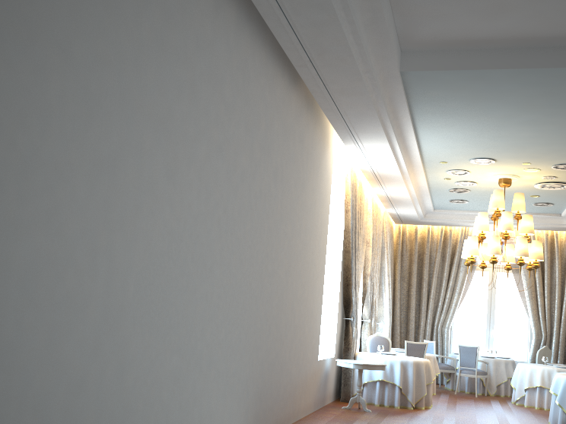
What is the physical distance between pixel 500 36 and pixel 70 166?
17.6 ft

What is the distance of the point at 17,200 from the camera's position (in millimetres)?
3231

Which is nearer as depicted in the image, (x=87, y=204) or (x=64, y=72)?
(x=64, y=72)

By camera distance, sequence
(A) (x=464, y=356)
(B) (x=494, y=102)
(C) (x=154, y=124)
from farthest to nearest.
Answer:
1. (A) (x=464, y=356)
2. (B) (x=494, y=102)
3. (C) (x=154, y=124)

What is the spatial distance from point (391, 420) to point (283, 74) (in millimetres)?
5364

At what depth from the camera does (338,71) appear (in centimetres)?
734

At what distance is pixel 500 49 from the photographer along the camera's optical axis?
25.2 ft

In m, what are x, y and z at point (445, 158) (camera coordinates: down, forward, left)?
(-0.92, 11.76, -2.79)

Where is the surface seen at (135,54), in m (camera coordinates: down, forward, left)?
(-1.01, 4.34, 0.94)

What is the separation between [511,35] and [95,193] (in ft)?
17.1

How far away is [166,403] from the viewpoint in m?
4.96

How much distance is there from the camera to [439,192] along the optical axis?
14730 millimetres

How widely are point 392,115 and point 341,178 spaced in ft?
9.43

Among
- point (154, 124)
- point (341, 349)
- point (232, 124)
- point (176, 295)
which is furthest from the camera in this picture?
point (341, 349)

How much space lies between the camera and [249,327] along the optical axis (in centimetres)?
684

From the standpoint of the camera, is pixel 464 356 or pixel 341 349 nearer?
pixel 341 349

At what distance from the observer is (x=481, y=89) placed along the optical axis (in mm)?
8311

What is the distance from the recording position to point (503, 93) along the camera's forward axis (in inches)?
331

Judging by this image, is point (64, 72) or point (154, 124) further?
point (154, 124)

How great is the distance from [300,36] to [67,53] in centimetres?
329

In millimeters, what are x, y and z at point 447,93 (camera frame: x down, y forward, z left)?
(-1474, 8527, -2042)

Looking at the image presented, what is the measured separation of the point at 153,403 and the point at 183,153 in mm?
1854

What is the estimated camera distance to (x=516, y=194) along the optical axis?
1264cm
